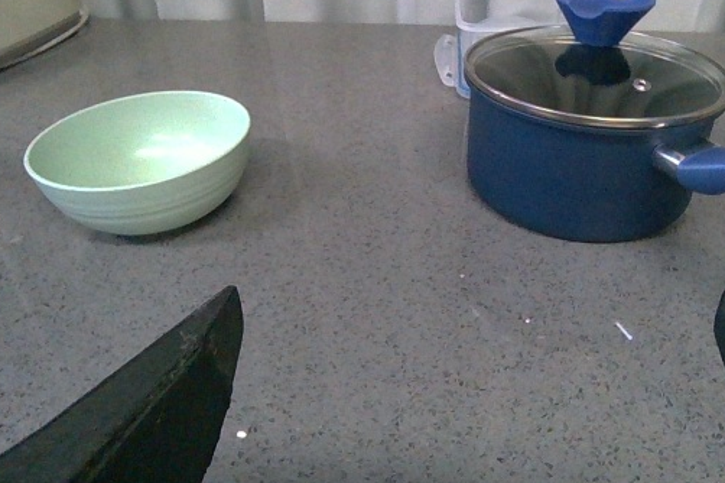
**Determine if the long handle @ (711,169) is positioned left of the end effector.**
No.

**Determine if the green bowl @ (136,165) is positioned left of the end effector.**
Yes.

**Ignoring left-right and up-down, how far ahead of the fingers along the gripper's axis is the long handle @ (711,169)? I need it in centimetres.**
Approx. 18.1 cm.

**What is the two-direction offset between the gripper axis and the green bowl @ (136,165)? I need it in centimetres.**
Left: 22.0 cm, then down: 13.8 cm.

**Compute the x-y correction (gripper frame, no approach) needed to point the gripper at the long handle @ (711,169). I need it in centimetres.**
Right: 14.1 cm, then down: 7.7 cm.

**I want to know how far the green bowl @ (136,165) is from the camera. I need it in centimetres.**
Approx. 42.4 cm.

